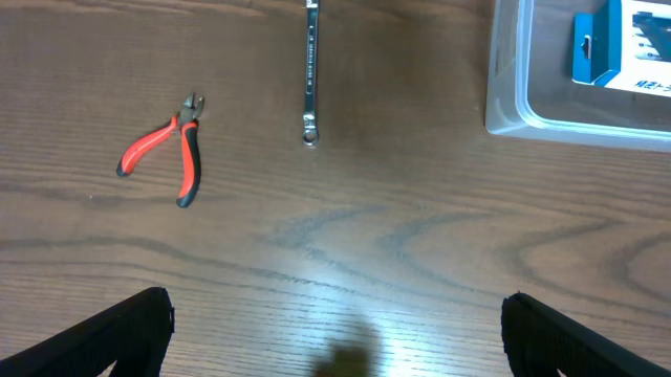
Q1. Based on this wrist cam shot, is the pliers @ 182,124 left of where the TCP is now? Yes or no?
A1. Yes

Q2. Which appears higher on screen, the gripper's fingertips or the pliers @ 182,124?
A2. The pliers @ 182,124

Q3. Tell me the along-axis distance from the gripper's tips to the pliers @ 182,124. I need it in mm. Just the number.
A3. 257

